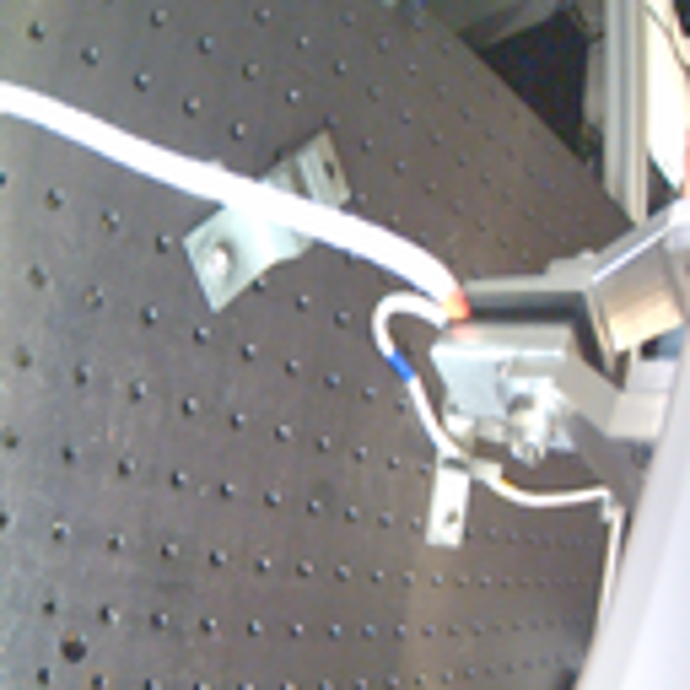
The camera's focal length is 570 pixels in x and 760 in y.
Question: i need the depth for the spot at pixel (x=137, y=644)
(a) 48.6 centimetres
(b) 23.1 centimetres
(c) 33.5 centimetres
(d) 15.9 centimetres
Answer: (b) 23.1 centimetres

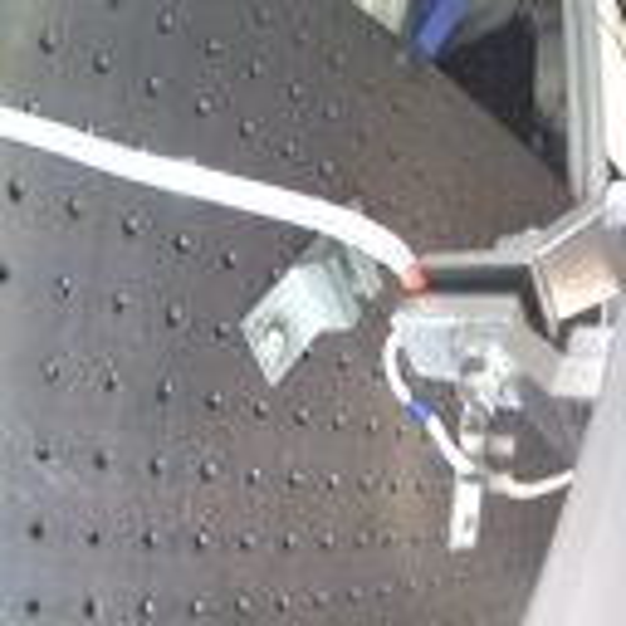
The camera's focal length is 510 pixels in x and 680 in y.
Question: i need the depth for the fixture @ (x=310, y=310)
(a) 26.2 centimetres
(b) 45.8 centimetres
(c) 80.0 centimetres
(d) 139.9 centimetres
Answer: (a) 26.2 centimetres

